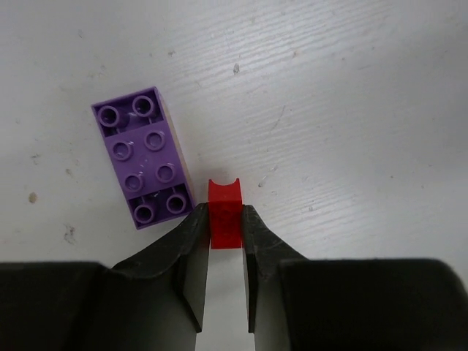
- I'm curious how wide the purple brick at <134, 121> is. [inches] Reply in plain English.
- Maybe 1.3 inches.
- What distance is there between the purple brick at <134, 121> and the red lego at <224, 197> (inches)? Reply in plain English.
- ~2.2 inches
- The purple brick at <134, 121> — real length (inches)? Reply in plain English.
- 2.4 inches.
- From where this photo was taken, how far away is the red lego at <224, 197> (inches)? Reply in plain English.
- About 5.5 inches from the camera.
